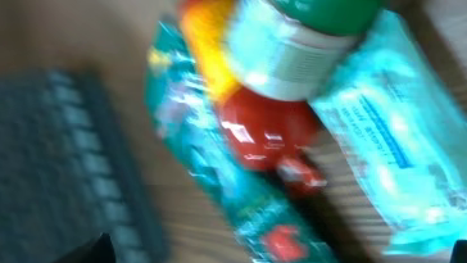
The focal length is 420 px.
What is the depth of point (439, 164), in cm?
20.5
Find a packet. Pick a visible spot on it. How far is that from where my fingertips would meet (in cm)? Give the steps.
Where the fingertips would meet: pixel (280, 259), depth ≈ 9.5 cm
Packet: pixel (434, 178), depth ≈ 20.6 cm
Ahead = object depth − fingertip depth = 20.6 − 9.5 = 11.1 cm
Right of the fingertips ≈ 7.6 cm
Down from the fingertips ≈ 0.1 cm
Total distance = √(ahead² + right² + down²) = √(11.1² + 7.6² + 0.1²) = 13.5 cm
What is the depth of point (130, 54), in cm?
51.6
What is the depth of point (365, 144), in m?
0.23
